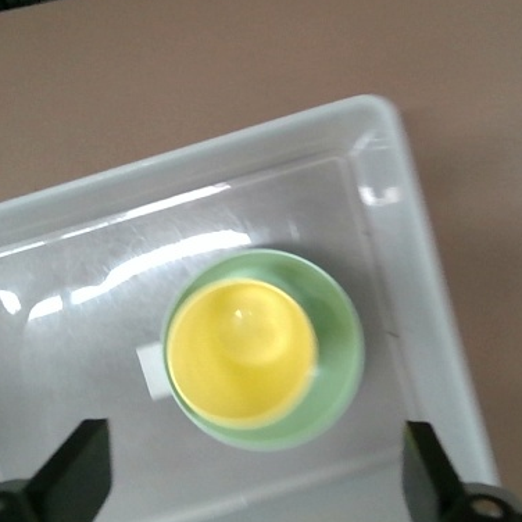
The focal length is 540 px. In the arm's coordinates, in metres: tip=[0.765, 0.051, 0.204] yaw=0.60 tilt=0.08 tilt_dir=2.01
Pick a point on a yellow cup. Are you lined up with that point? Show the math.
Yellow cup: at (240, 342)
Where the gripper would land: (269, 366)
Gap right in the image ≈ -0.016 m
Gap up in the image ≈ 0.012 m
Image right, in the arm's axes = (cos(yaw), sin(yaw)) = (cos(0.60), sin(0.60)) = (0.825, 0.565)
Image up, in the arm's axes = (-sin(yaw), cos(yaw)) = (-0.565, 0.825)
Move = gap right · image right + gap up · image up = -0.016 · (0.825, 0.565) + 0.012 · (-0.565, 0.825) = (-0.020, 0.001) m
Target = tip + move = (0.765, 0.051) + (-0.020, 0.001) = (0.745, 0.052) m
Distance to move = √((-0.020)² + 0.001²) = 0.02002 m
Lined up (within 0.02 m)? 0.02002 ≥ 0.02, so no
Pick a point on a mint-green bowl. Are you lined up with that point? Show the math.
Mint-green bowl: at (328, 304)
Where the gripper would land: (269, 366)
Gap right in the image ≈ 0.035 m
Gap up in the image ≈ 0.030 m
Image right, in the arm's axes = (cos(yaw), sin(yaw)) = (cos(0.60), sin(0.60)) = (0.825, 0.565)
Image up, in the arm's axes = (-sin(yaw), cos(yaw)) = (-0.565, 0.825)
Move = gap right · image right + gap up · image up = 0.035 · (0.825, 0.565) + 0.030 · (-0.565, 0.825) = (0.012, 0.045) m
Target = tip + move = (0.765, 0.051) + (0.012, 0.045) = (0.777, 0.096) m
Distance to move = √(0.012² + 0.045²) = 0.047 m
Lined up (within 0.02 m)? 0.047 ≥ 0.02, so no
